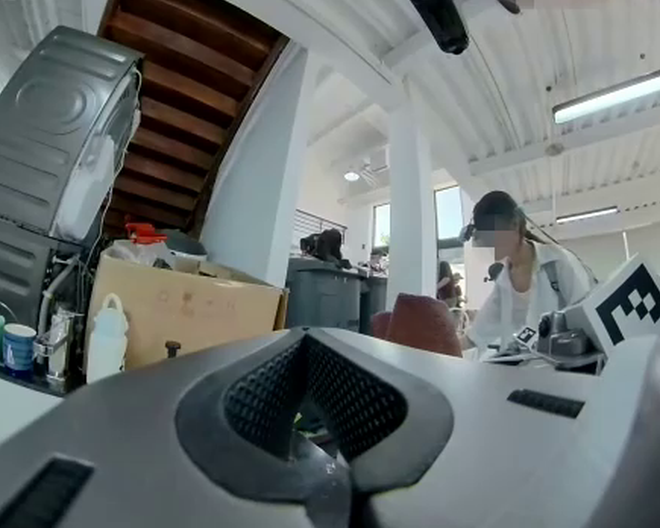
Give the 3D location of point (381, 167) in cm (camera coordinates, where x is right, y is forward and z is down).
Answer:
(72.6, 290.0, -128.3)

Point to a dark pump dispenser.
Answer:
[175, 352]

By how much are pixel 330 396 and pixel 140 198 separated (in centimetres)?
260.9

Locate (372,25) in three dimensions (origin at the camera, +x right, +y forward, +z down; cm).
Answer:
(37.5, 111.0, -169.7)

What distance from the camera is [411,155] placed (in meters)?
1.511

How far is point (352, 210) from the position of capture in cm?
352.9

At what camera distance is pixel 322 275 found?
4.152ft

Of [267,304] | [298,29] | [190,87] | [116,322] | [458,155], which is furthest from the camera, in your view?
[458,155]

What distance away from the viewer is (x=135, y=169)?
150.7 cm

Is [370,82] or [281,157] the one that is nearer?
[281,157]

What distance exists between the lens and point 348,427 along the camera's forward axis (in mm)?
82

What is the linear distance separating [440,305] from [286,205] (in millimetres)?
928

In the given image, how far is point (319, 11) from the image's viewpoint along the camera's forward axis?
38.02 inches

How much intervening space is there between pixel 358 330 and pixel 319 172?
2.361 meters

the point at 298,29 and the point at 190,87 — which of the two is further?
the point at 190,87

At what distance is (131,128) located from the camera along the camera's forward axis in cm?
81.7

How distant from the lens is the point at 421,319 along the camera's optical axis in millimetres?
169

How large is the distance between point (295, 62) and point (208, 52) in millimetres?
651
